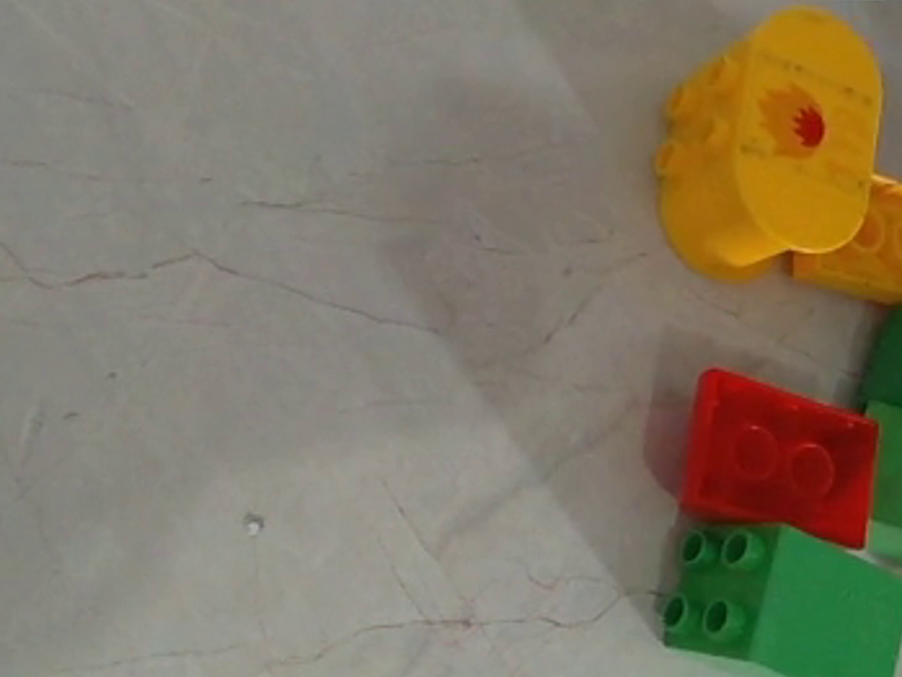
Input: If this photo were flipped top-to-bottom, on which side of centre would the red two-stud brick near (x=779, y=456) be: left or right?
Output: right
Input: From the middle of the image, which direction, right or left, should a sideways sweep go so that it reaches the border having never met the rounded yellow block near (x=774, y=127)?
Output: left
